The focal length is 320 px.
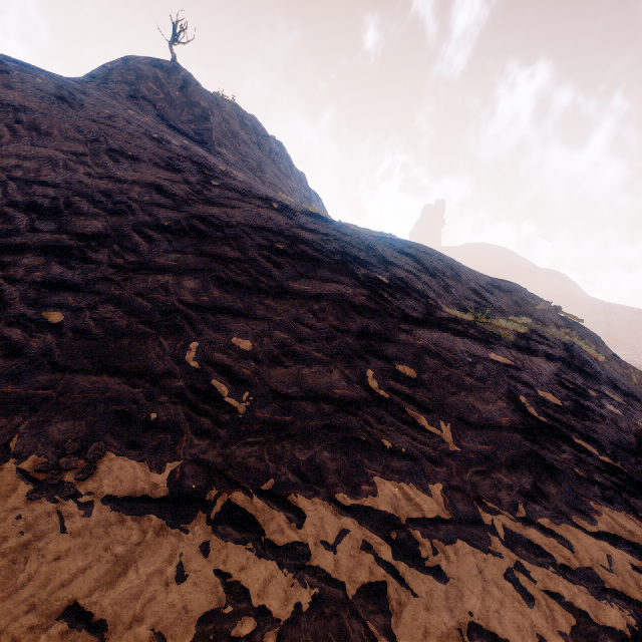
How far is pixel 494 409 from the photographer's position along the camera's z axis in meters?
5.61

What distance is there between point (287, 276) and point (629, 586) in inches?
277

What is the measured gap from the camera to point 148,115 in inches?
741

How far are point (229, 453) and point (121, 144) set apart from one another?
1266 centimetres

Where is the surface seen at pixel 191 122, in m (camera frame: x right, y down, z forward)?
(-9.34, -14.24, 23.08)

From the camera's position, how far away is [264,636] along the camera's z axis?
2266 mm

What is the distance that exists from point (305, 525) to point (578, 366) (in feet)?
27.9

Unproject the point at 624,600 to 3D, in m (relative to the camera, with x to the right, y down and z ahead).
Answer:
(2.93, 2.70, 3.10)

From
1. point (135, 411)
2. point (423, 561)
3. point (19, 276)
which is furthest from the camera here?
point (19, 276)

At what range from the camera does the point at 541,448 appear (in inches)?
197

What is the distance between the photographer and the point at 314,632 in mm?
2355

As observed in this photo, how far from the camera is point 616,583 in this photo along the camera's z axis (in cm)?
325

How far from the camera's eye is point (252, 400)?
451 centimetres

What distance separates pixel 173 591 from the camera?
240 centimetres

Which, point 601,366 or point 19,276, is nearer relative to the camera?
point 19,276

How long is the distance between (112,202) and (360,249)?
23.7 feet

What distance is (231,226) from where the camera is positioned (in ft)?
29.7

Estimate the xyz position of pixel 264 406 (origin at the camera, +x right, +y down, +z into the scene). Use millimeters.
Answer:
(-788, 1193, 4465)

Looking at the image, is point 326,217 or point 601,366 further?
point 326,217

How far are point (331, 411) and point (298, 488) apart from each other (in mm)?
1348

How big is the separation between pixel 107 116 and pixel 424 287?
576 inches

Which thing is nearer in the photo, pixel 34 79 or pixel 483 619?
pixel 483 619

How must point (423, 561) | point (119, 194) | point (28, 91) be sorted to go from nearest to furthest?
point (423, 561), point (119, 194), point (28, 91)
